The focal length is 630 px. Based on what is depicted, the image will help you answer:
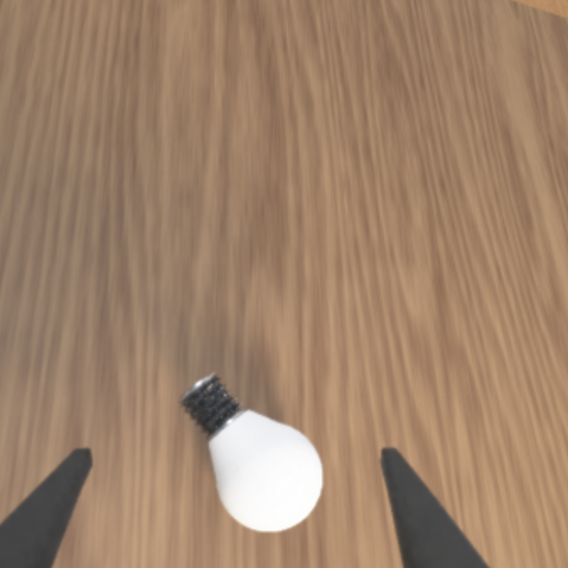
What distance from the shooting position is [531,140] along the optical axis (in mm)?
296

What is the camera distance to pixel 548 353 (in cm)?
23.9

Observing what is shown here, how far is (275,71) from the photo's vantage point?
10.27 inches

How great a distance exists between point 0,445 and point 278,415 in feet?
0.25

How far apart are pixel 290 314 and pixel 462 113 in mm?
140

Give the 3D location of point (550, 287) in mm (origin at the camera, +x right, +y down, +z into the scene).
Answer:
(107, 2, 256)

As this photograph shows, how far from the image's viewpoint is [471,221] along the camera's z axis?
25.8cm

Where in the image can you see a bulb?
(255, 459)

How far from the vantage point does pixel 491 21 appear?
33.1 centimetres

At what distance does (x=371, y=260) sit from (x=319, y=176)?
38 mm

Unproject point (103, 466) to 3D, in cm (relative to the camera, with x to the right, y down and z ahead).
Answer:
(-4.8, 4.9, 16.7)

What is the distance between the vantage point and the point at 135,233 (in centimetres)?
20.4

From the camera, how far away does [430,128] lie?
27.6cm

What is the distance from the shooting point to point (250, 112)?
0.806 ft
